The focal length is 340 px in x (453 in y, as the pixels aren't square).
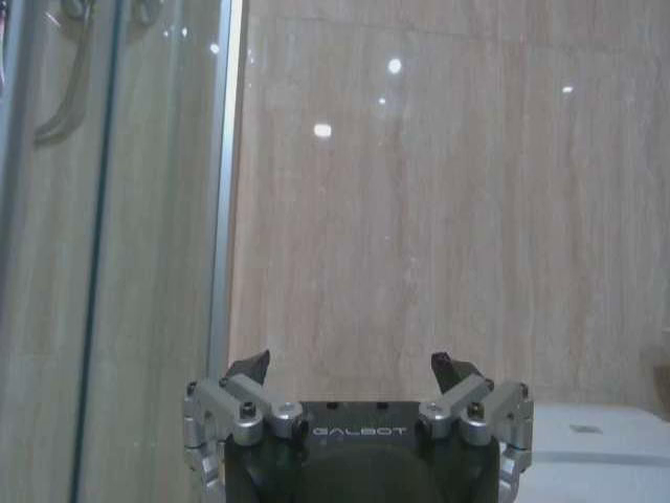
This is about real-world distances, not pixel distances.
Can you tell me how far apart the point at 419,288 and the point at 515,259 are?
0.198 m

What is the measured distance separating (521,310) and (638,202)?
1.039 ft

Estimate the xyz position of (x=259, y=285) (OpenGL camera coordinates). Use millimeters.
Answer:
(-139, -36, -606)

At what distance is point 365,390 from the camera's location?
1.931 ft

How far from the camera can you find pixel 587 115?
701 millimetres

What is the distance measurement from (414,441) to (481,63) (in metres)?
0.744

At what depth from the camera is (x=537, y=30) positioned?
725mm

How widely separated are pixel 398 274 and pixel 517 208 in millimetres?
265

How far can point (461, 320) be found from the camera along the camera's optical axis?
2.026 feet

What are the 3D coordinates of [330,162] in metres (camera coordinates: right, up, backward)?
(-0.012, 0.138, -0.647)

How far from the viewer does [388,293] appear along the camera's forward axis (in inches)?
24.27

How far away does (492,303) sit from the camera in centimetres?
62.6

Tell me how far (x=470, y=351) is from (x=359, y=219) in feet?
0.892

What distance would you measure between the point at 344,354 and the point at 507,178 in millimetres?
416

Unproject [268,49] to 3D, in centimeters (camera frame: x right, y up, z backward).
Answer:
(-13.5, 31.3, -66.9)

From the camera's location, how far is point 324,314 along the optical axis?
60.4cm

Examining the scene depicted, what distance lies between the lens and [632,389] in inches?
25.05

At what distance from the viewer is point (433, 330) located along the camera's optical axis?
0.611 m
